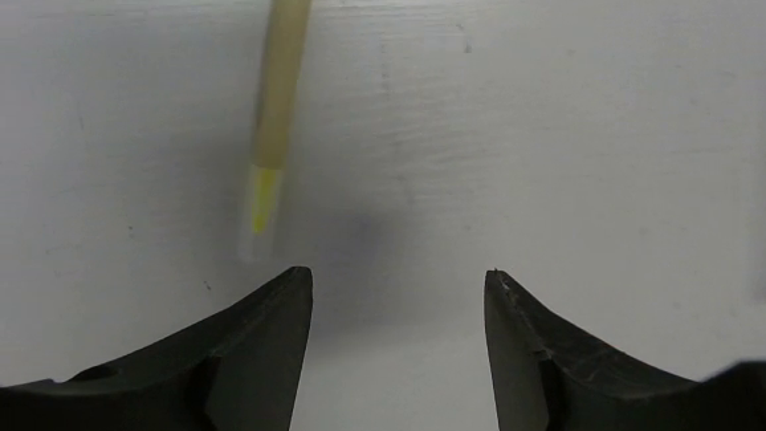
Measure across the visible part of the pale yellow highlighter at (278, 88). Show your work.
Physical size: about 1.2 cm
Opposite edges: (259, 85), (295, 91)
Apparent size = sqrt((295 - 259)^2 + (91 - 85)^2) = 36 px
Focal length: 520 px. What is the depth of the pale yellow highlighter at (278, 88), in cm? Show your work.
Distance from the camera = focal length * physical size / apparent size = 520 * 1.2 / 36 = 17.3 cm
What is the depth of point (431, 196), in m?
0.22
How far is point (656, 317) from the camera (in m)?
0.28
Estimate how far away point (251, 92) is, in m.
0.18
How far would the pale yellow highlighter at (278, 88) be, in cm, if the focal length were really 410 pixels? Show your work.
Distance from the camera = focal length * physical size / apparent size = 410 * 1.2 / 36 = 13.7 cm
